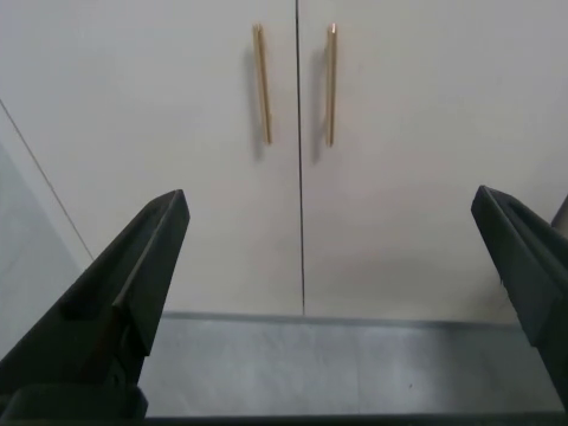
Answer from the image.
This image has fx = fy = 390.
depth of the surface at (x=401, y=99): 18.5 inches
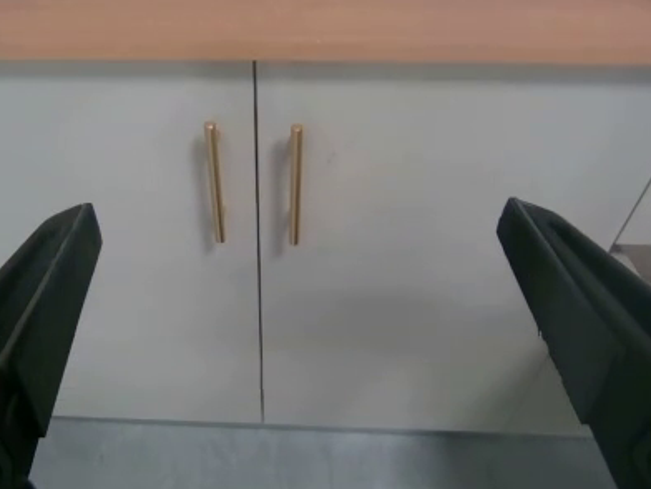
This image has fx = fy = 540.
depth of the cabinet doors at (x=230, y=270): 25.4 inches
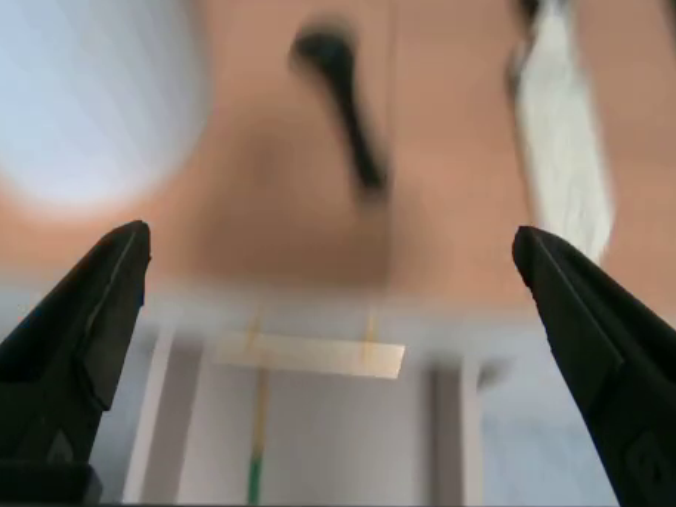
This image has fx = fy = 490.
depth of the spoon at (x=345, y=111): 11.9 inches
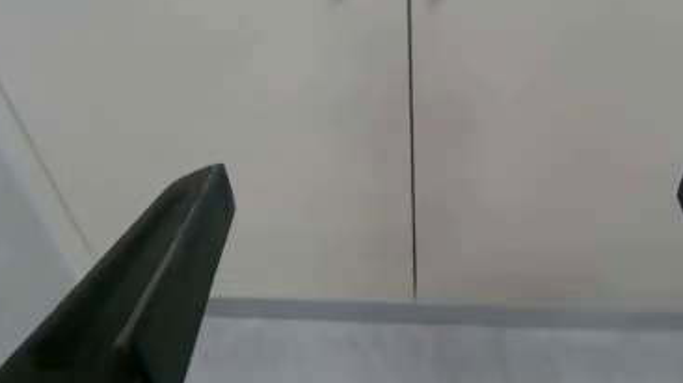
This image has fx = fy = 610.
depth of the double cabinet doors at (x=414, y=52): 21.0 inches
